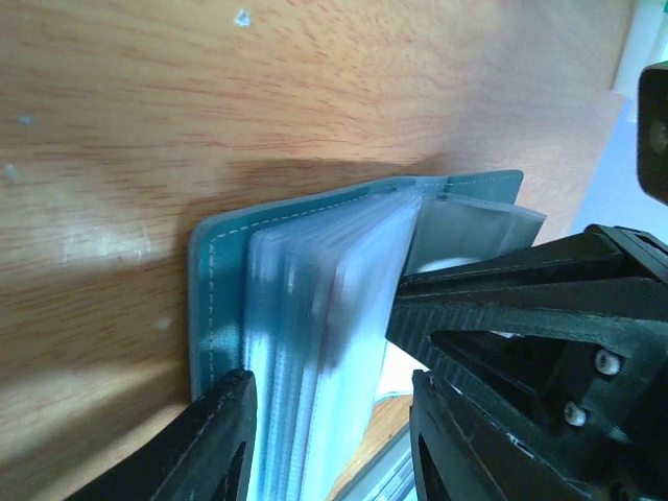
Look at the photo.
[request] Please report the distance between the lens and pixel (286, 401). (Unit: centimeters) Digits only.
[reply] 9.5
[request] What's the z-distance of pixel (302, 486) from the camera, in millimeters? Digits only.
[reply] 108
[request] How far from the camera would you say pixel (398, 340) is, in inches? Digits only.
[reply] 5.3
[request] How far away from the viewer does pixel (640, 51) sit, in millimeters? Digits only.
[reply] 355
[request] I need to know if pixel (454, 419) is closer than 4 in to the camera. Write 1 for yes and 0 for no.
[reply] 1
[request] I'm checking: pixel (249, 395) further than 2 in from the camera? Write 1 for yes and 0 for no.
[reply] 1
